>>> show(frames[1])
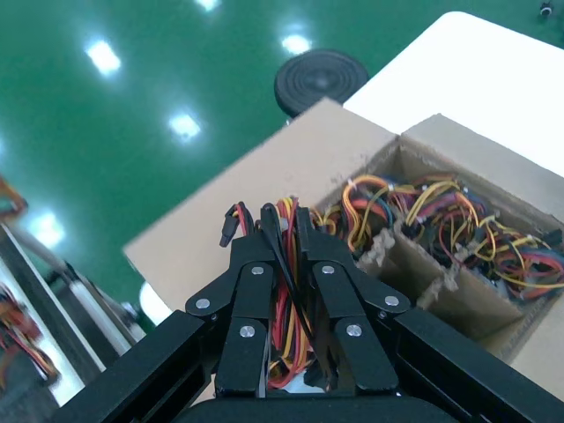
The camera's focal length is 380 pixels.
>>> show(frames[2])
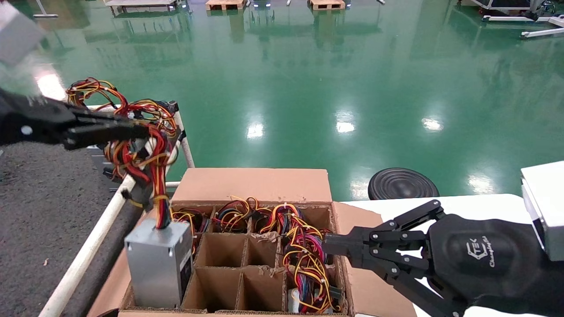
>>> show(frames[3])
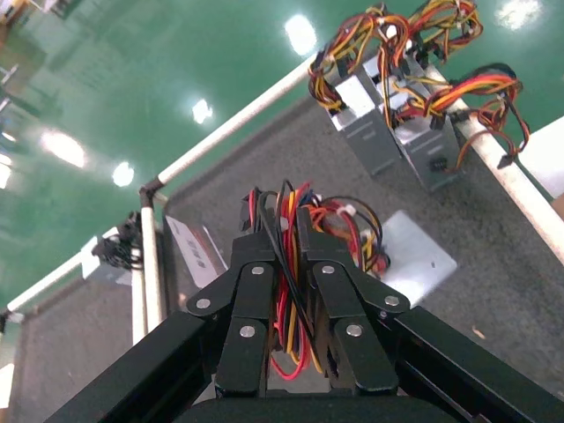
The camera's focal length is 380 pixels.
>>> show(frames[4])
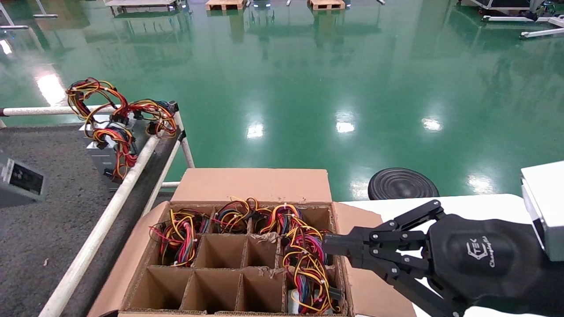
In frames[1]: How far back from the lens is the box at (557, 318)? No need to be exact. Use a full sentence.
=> The depth of the box at (557, 318) is 40 cm.
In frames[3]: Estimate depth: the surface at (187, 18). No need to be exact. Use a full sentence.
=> The surface at (187, 18) lies at roughly 192 cm from the camera.
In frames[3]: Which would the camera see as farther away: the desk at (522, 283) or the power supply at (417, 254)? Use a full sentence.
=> Between the desk at (522, 283) and the power supply at (417, 254), the one lying at greater depth is the power supply.
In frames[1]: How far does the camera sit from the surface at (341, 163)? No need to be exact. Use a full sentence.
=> The distance from the camera to the surface at (341, 163) is 51 cm.
